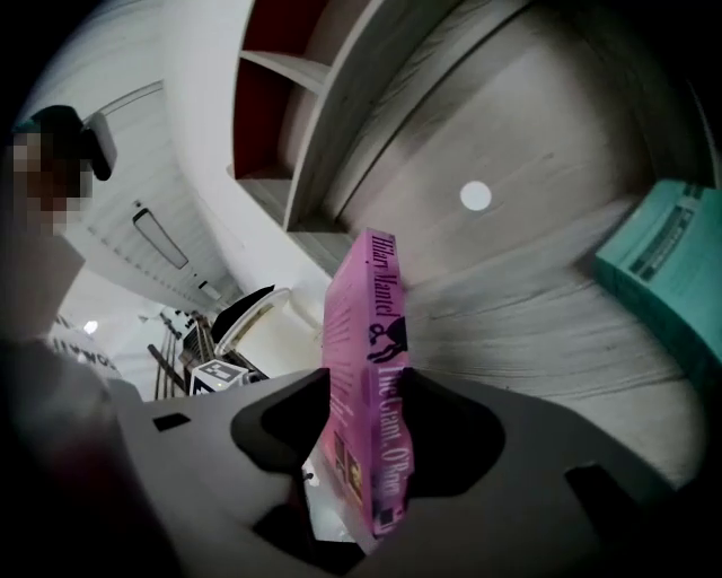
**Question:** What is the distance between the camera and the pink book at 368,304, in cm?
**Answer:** 10

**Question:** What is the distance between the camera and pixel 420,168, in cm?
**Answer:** 25

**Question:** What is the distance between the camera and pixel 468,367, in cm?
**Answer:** 17

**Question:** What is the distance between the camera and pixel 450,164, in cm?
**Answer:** 22

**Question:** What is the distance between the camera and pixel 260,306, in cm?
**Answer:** 65

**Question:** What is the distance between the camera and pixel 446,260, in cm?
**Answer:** 35

